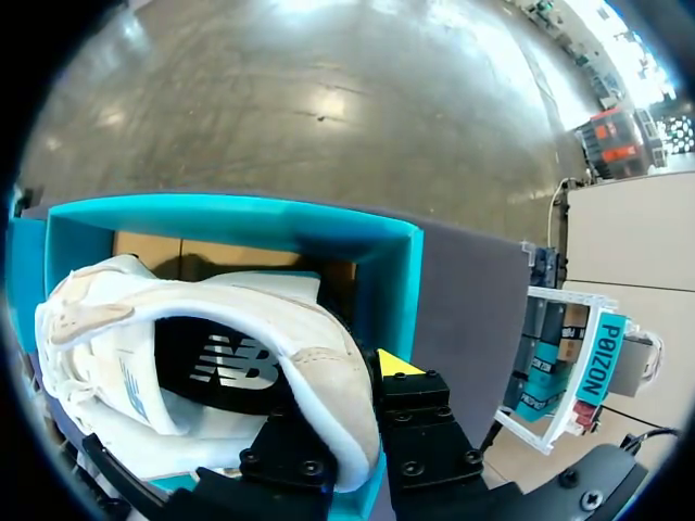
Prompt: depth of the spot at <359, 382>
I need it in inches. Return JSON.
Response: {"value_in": 2.8}

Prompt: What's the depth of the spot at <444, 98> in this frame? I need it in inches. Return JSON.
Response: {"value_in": 47.1}

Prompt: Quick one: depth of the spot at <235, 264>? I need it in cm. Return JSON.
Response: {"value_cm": 22.2}

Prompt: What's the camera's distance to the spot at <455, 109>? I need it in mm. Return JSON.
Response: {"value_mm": 1216}

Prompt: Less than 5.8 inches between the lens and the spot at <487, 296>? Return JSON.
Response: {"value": false}

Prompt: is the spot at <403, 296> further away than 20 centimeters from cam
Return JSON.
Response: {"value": false}

